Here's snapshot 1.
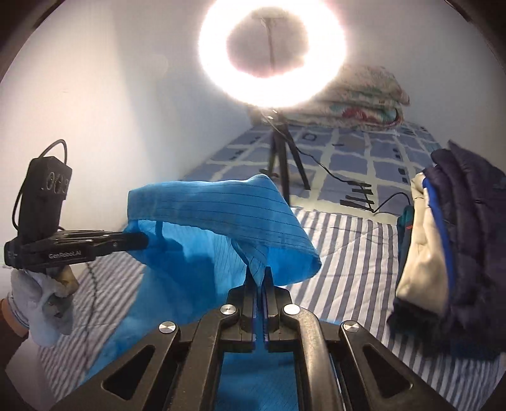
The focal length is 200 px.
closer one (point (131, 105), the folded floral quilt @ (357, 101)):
Point (131, 105)
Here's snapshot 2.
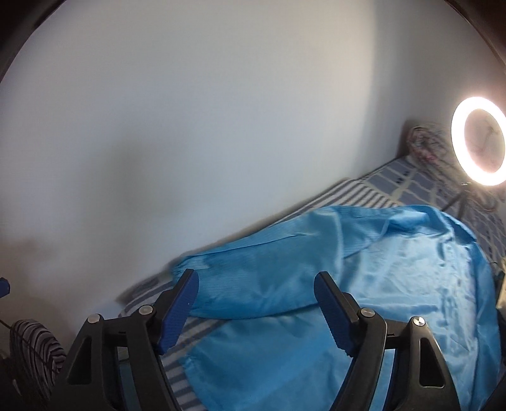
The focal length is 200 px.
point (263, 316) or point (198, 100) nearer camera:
Point (198, 100)
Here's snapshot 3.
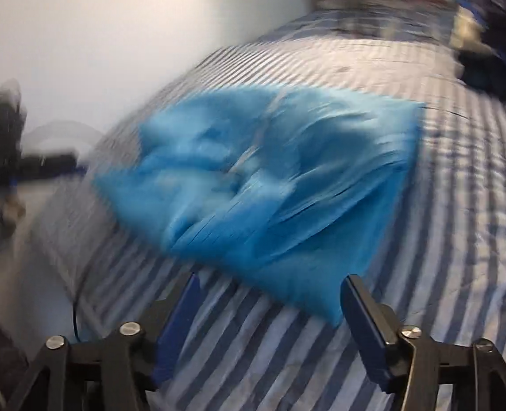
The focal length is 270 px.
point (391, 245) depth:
191 mm
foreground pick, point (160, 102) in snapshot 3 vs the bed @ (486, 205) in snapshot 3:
The bed @ (486, 205) in snapshot 3
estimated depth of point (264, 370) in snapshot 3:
169 mm
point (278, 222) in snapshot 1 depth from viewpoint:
109 mm
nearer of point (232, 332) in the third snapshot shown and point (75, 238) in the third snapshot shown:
Point (232, 332) in the third snapshot shown
